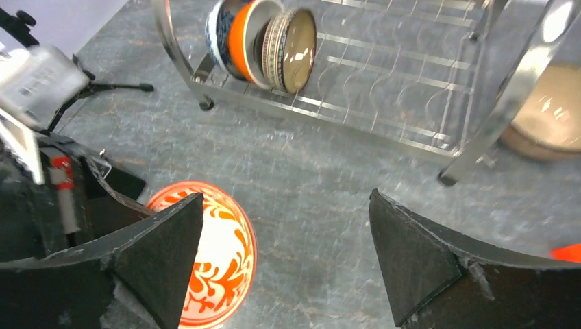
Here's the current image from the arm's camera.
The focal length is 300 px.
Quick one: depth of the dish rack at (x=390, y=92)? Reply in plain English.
The dish rack lies at roughly 18.0 inches from the camera.
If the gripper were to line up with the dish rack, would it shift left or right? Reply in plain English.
Aligning the TCP with the dish rack requires a shift to the right.
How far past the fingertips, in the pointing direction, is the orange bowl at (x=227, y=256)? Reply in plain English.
For the fingertips to be even with the orange bowl at (x=227, y=256), the arm must advance 1.0 inches.
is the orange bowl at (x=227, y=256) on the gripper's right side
no
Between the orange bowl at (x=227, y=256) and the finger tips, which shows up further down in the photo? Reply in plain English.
The orange bowl at (x=227, y=256) is further down in the photo.
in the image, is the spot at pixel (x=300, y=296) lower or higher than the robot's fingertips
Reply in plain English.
In the image, the spot at pixel (x=300, y=296) appears lower than the robot's fingertips.
